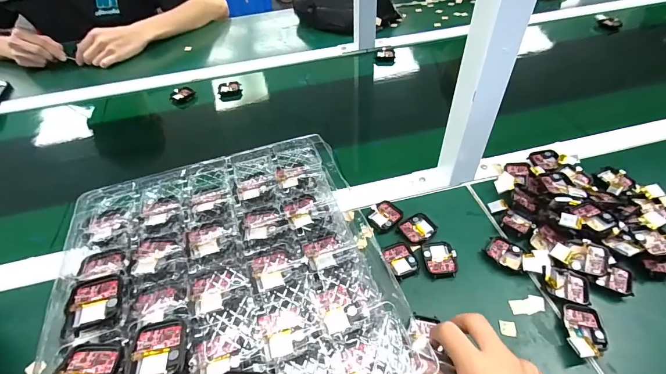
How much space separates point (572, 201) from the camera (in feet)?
1.397

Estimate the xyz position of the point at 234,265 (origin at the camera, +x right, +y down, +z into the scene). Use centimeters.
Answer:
(-8.7, 6.9, 30.4)

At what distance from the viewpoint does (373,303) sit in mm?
270

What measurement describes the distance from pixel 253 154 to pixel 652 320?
46.1cm

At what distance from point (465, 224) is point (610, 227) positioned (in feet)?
0.504

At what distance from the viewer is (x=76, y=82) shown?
2.730ft

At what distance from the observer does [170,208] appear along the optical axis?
359 millimetres

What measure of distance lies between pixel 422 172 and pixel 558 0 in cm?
81.6

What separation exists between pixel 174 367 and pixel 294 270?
0.360 ft

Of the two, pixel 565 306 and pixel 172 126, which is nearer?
pixel 565 306

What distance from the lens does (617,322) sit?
354 mm

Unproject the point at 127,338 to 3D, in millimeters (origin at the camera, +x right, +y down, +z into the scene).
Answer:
(-155, 115, 261)

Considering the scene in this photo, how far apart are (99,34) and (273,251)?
2.599ft

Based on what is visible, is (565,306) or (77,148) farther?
(77,148)

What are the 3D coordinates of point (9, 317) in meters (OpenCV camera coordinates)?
(-0.387, 0.156, 0.414)

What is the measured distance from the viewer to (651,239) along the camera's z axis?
405mm

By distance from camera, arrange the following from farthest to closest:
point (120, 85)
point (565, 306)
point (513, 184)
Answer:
point (120, 85) → point (513, 184) → point (565, 306)

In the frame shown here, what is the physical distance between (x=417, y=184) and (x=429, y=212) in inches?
2.06

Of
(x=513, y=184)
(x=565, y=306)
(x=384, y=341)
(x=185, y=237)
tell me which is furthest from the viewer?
(x=513, y=184)

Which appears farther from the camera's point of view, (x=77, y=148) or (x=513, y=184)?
(x=77, y=148)

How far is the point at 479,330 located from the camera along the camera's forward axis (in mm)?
310

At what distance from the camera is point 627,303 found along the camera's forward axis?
14.72 inches

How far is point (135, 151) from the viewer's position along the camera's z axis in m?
1.113
